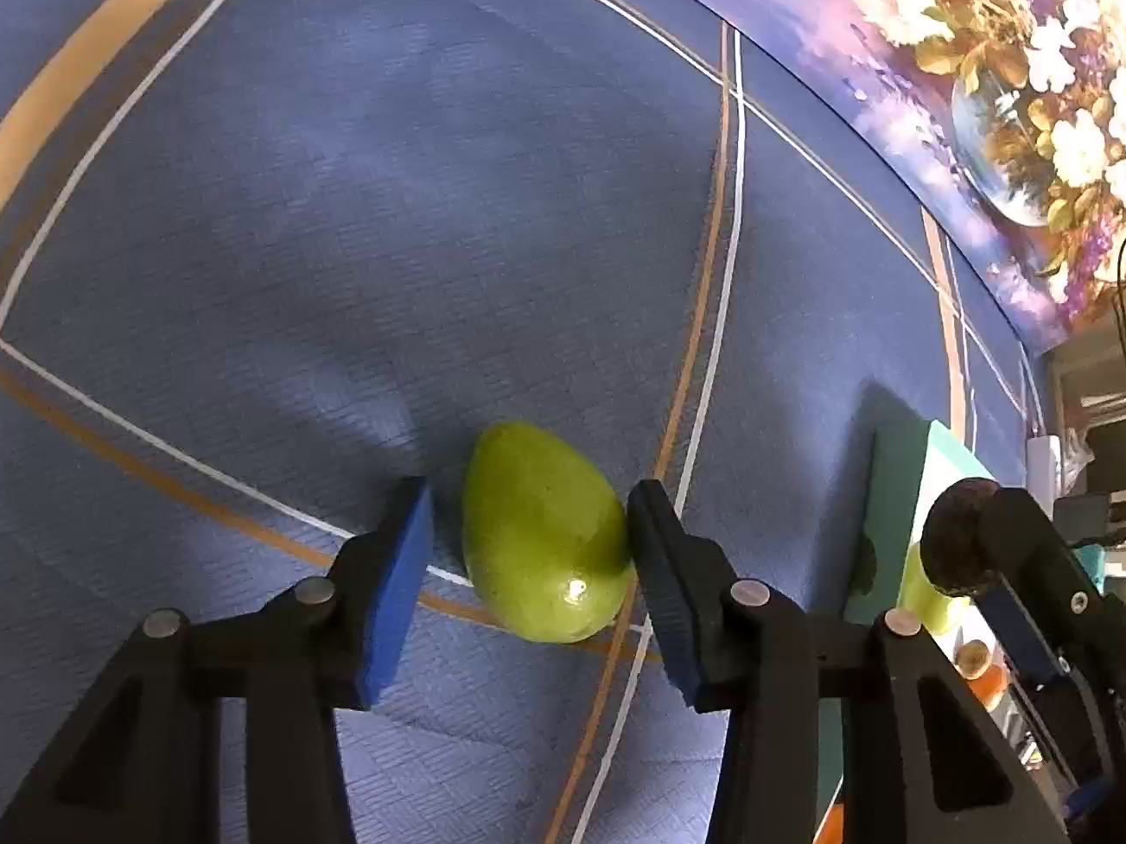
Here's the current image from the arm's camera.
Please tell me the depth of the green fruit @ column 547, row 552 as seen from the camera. Estimated at 0.101m.
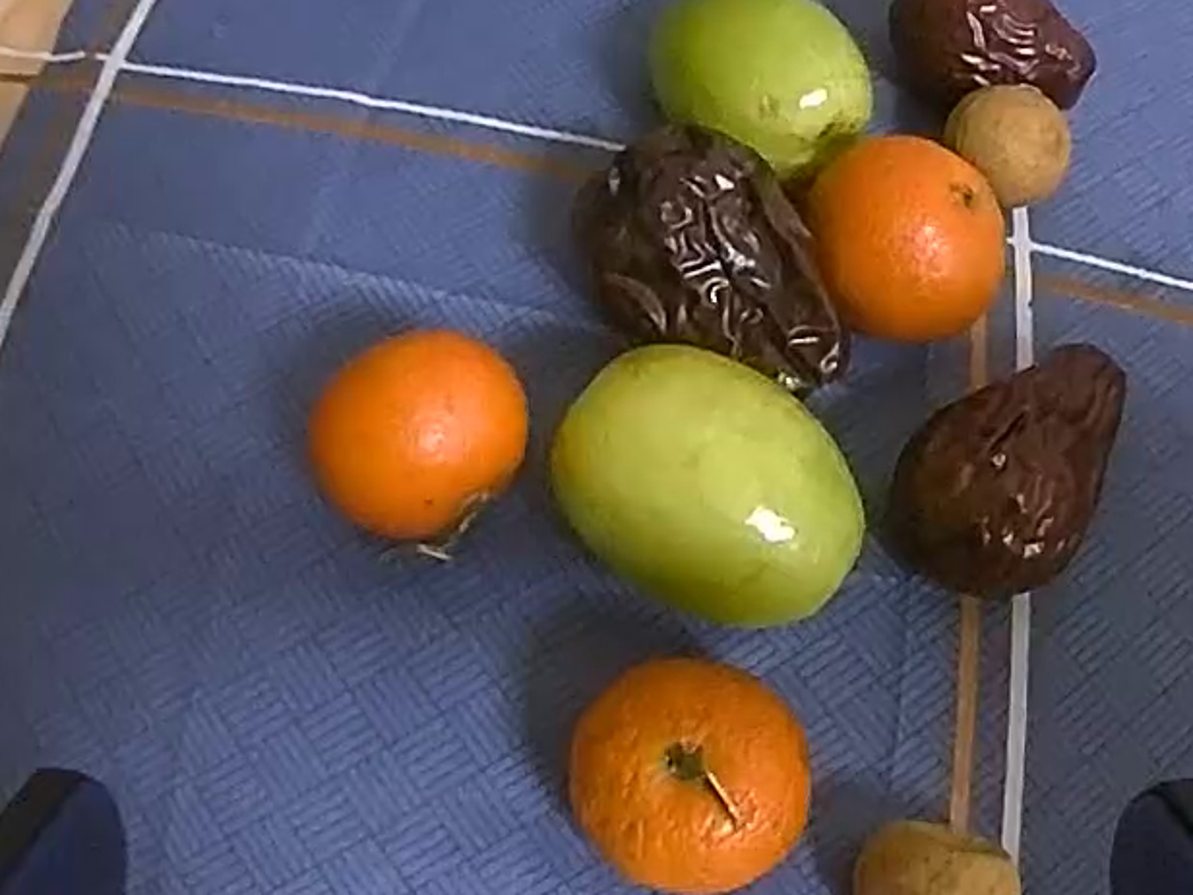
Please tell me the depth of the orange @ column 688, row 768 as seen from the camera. Estimated at 0.164m.
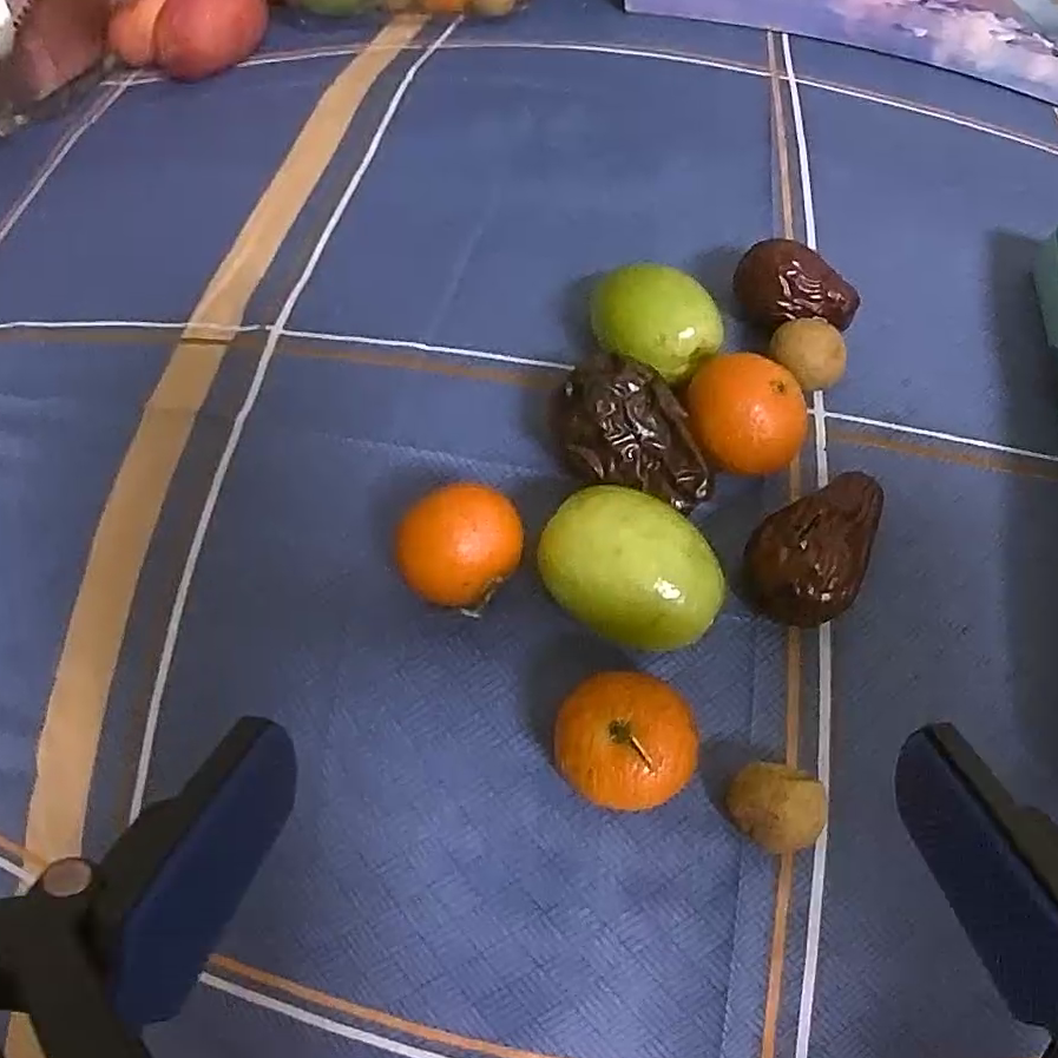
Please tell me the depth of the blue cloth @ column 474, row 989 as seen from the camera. Estimated at 0.159m.
